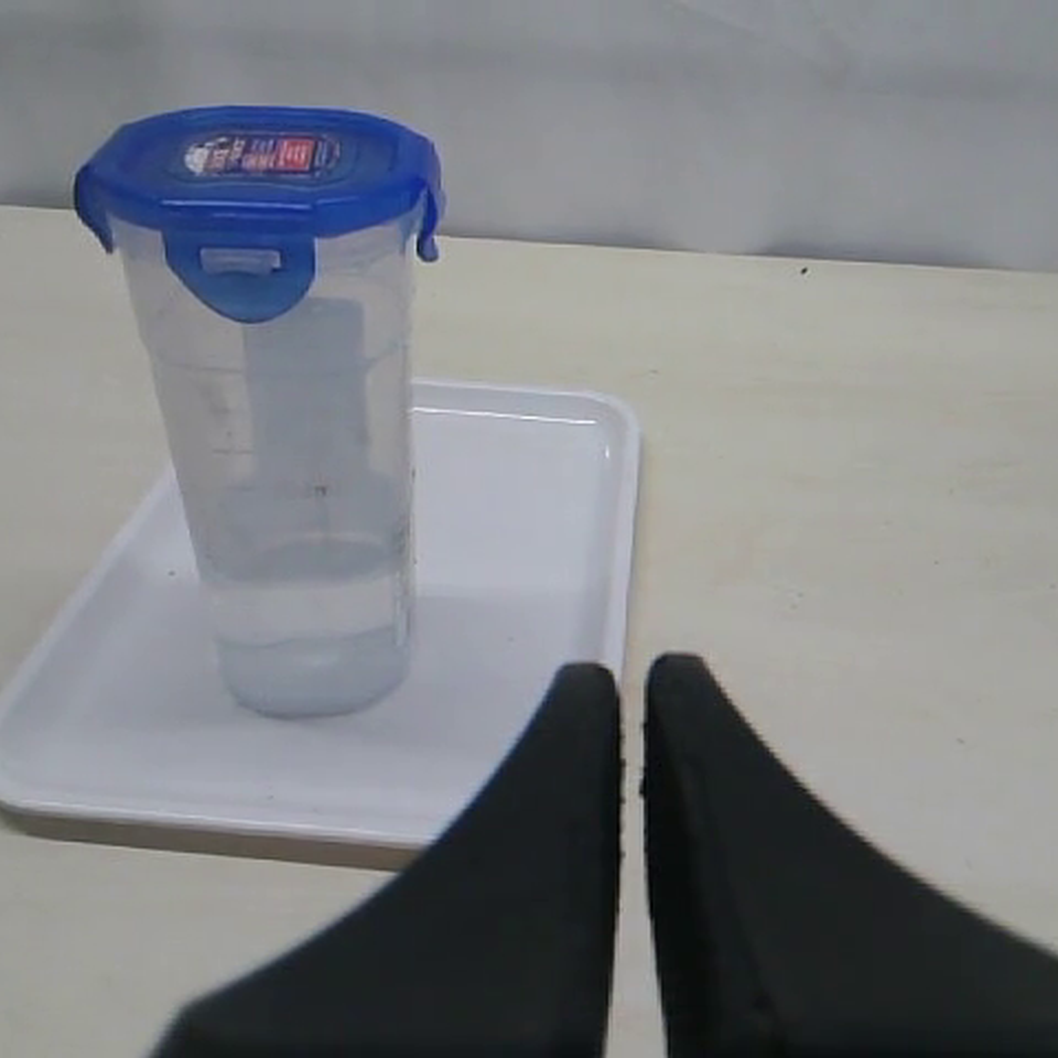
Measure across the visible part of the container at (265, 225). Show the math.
Real span ≈ 19.7 cm
Edges: (258, 109), (258, 710)
Span in the image = 710 − 109 = 601 px
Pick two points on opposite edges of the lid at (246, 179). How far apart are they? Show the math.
Real span ≈ 8.9 cm
Edges: (78, 175), (439, 185)
Span in the image = √((439 − 78)² + (185 − 175)²) = 361 px
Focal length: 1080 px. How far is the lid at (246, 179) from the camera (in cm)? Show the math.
Distance from the camera = focal length × real span / span in the image = 1080 × 8.9 / 361 = 26.6 cm
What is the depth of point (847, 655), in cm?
41.2
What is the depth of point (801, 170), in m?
0.67
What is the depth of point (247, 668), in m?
0.37
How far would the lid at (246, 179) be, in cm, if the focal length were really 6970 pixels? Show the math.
Distance from the camera = focal length × real span / span in the image = 6970 × 8.9 / 361 = 171.8 cm
